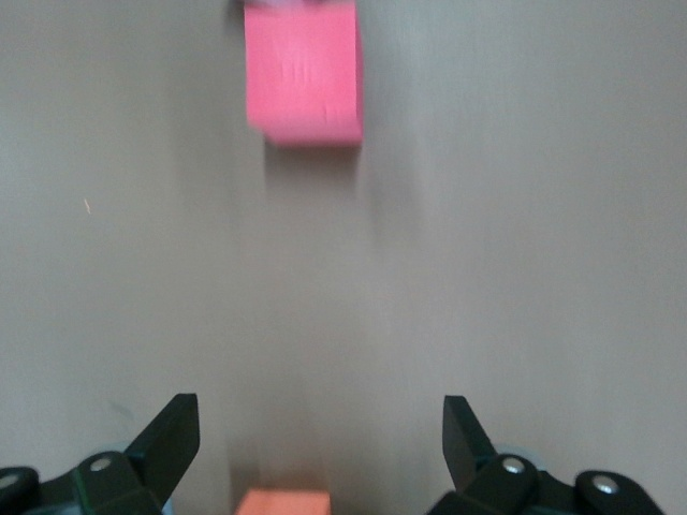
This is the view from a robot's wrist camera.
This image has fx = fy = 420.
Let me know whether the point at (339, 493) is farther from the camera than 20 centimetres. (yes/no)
Yes.
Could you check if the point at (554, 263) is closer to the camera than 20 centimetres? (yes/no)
No.
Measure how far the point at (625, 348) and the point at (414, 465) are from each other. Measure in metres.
About 0.164 metres.
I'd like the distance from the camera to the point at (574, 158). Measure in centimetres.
About 27.0 centimetres.
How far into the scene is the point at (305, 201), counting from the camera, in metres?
About 0.289 metres.
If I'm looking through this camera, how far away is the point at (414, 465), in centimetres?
About 29.6 centimetres.
